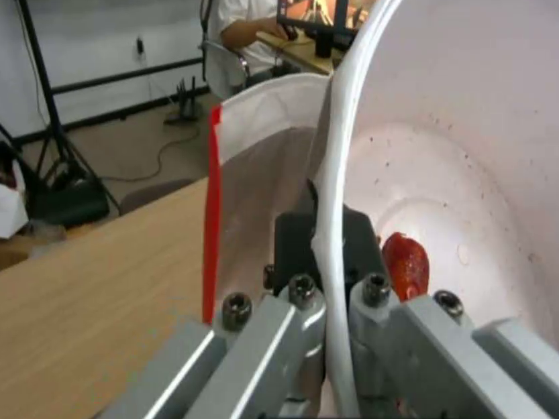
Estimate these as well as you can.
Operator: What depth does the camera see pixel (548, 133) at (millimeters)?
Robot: roughly 202 mm
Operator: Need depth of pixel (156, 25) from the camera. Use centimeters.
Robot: roughly 268.4 cm
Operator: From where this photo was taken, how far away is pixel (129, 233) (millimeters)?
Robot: roughly 567 mm
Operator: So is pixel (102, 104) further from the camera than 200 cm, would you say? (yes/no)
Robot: yes
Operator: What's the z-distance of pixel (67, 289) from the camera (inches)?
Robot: roughly 18.9 in
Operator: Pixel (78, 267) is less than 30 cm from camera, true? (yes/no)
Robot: no
